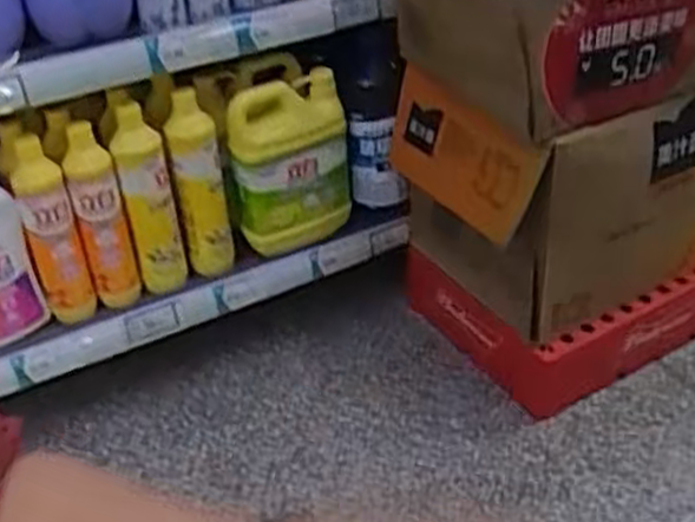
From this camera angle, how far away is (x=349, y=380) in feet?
4.05

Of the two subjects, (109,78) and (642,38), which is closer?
(642,38)

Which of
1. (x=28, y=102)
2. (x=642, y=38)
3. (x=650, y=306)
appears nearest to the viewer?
(x=642, y=38)

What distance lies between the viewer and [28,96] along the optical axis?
1.04 metres

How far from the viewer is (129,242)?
113.7cm

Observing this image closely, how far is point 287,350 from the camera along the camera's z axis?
1.25 metres

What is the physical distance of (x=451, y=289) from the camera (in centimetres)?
125.0

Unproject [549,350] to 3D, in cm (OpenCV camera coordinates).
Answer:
(24.2, 10.7, 110.8)

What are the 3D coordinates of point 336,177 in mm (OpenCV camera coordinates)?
(-14, -108, 1212)

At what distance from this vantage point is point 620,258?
1117mm

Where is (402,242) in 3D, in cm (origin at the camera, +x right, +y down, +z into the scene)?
(7.6, -2.5, 127.5)

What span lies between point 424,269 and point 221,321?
27.9 centimetres

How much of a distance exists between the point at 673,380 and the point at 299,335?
49.4 centimetres

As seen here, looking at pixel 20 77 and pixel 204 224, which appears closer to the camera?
pixel 20 77

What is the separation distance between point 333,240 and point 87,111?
13.83 inches

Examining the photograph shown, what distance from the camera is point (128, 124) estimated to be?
1077mm

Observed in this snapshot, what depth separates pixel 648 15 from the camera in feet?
2.99

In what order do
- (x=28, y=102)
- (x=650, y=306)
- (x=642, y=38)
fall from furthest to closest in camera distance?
(x=650, y=306), (x=28, y=102), (x=642, y=38)

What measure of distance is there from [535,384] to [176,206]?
503 millimetres

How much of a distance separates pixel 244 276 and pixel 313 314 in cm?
10.9

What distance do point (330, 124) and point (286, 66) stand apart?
0.09 m

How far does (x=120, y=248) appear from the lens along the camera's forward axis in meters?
1.13
